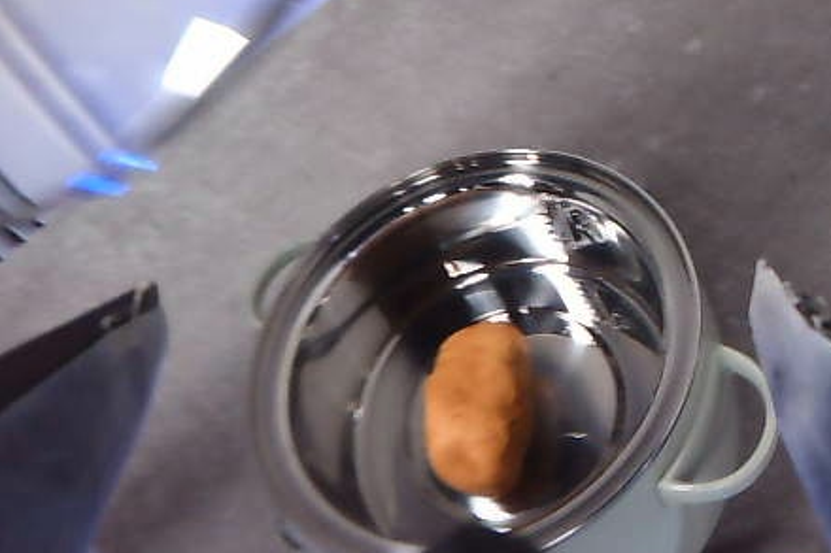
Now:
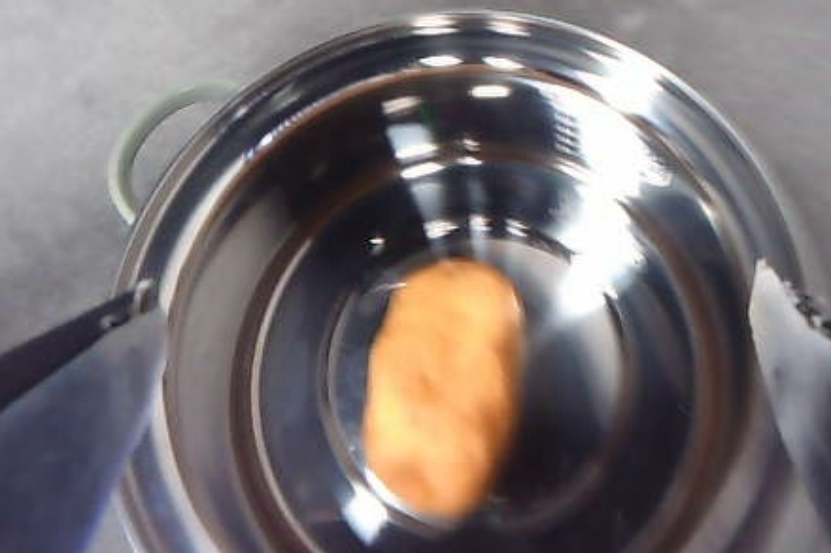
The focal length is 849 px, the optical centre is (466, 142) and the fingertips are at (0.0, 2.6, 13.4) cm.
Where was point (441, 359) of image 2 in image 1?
[469, 375]
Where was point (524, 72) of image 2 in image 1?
[481, 190]
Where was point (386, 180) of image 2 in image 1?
[446, 294]
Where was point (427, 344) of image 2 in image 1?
[459, 368]
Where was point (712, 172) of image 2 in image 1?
[613, 208]
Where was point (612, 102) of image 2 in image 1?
[529, 188]
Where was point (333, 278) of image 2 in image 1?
[417, 360]
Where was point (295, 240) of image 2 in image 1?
[386, 338]
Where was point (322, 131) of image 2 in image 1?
[387, 262]
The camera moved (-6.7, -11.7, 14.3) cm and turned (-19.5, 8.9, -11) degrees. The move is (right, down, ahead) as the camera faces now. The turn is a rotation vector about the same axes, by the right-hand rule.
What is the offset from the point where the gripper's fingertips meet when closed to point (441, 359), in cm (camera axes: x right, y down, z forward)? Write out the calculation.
Match in image 1: (469, 375)
Lens distortion: small
Corrected for the turn = (469, 375) rotated by (19.5, -8.9, 11) degrees = (321, 66)
Disparity in y = 66 - 359 = -293 px
Pixels from centre = 66 - 142 = -76 px
Depth = (focal length * move down - pixels from centre * move ahead) / disparity = (849 * (-11.7) - (-76) * 14.3) / (-293) = (-9933.3 - (-1086.8)) / (-293) = -8846.5 / (-293) = 30.2 cm
Right of the camera = (x - centre x) * depth / focal length = (441 - 466) * 30.2 / 849 = -0.9 cm
Down from the camera = (y - centre y) * depth / focal length = (359 - 142) * 30.2 / 849 = 7.7 cm
Offset = (right, down, depth) - fingertips = (-0.9, 7.7, 30.2) - (0.0, 2.6, 13.4) = (-0.9, 5.1, 16.8) cm
Is that point where the fingertips would close? no
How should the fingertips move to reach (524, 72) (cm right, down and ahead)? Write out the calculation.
Match in image 1: (481, 190)
Lens distortion: small
Corrected for the turn = (481, 190) rotated by (19.5, -8.9, 11) degrees = (365, -117)
Disparity in y = -117 - 72 = -189 px
Pixels from centre = -117 - 142 = -259 px
Depth = (focal length * move down - pixels from centre * move ahead) / disparity = (849 * (-11.7) - (-259) * 14.3) / (-189) = (-9933.3 - (-3703.7)) / (-189) = -6229.6 / (-189) = 33.0 cm
Right of the camera = (x - centre x) * depth / focal length = (524 - 466) * 33.0 / 849 = 2.3 cm
Down from the camera = (y - centre y) * depth / focal length = (72 - 142) * 33.0 / 849 = -2.7 cm
Offset = (right, down, depth) - fingertips = (2.3, -2.7, 33.0) - (0.0, 2.6, 13.4) = (2.3, -5.3, 19.6) cm
Is that point where the fingertips would close? no
